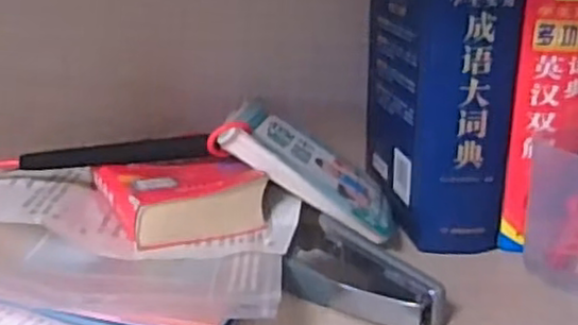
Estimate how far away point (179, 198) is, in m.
0.517
